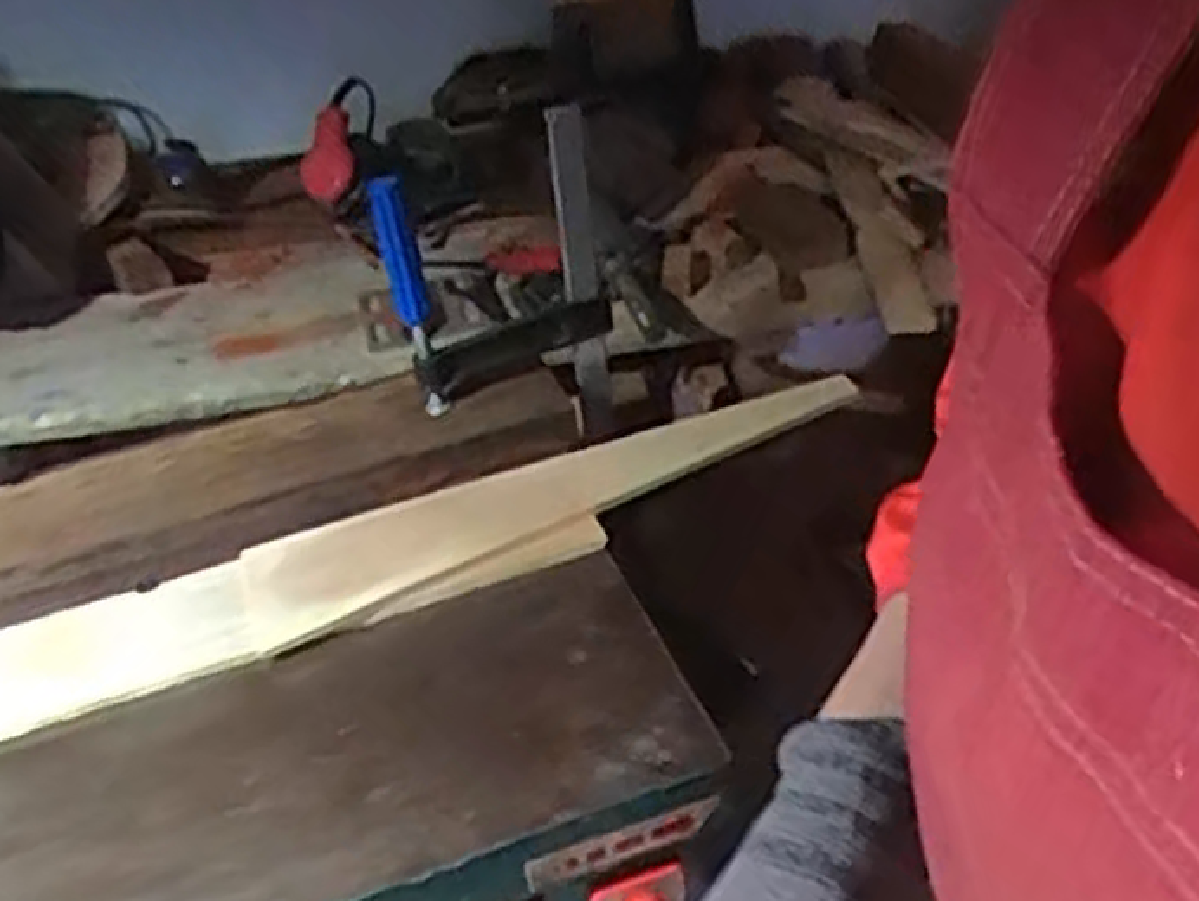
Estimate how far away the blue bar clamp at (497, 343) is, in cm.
95.2
